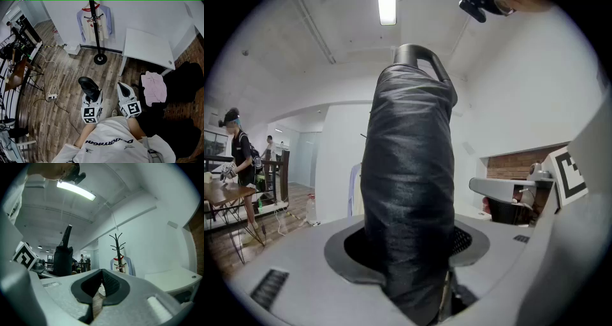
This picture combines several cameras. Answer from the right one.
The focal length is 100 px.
Let me check the distance from the point at x=365, y=95 to the umbrella at x=408, y=179. Answer in centimetres.
Answer: Just about 185.1 cm.
How far does the point at x=371, y=91 lie from the point of view of this shot in centimetres?
Answer: About 135.2 cm.
The point at x=350, y=214 and the umbrella at x=408, y=179: which one is nearer to the camera?
Answer: It looks like the umbrella at x=408, y=179 is nearer.
